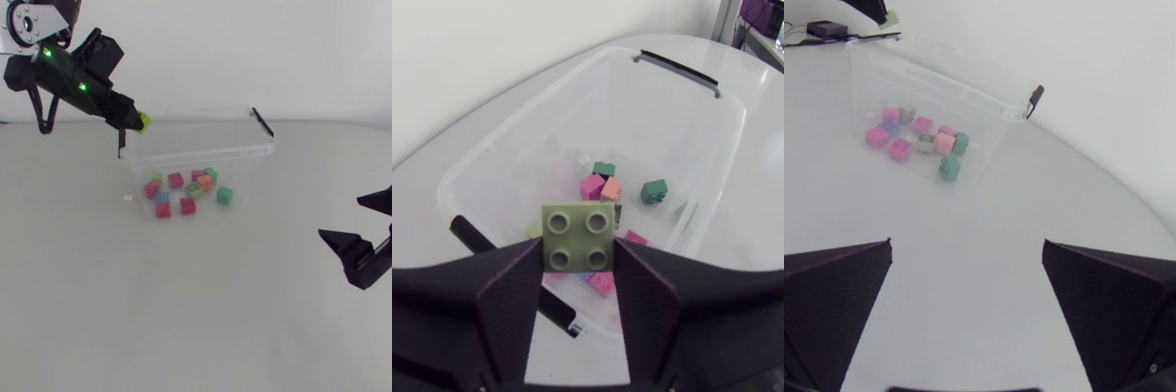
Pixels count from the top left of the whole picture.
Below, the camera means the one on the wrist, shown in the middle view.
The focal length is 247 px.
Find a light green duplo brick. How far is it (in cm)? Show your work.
Location: (578, 236)
Opposite edges: (542, 236), (613, 236)
Size in pixels = 613 - 542 = 71 px
Physical size ~ 3.1 cm
Distance from the camera = focal length * physical size / size in pixels = 247 * 3.1 / 71 = 10.8 cm
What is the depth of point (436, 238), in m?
0.334
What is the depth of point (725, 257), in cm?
30.4
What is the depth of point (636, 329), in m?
0.067
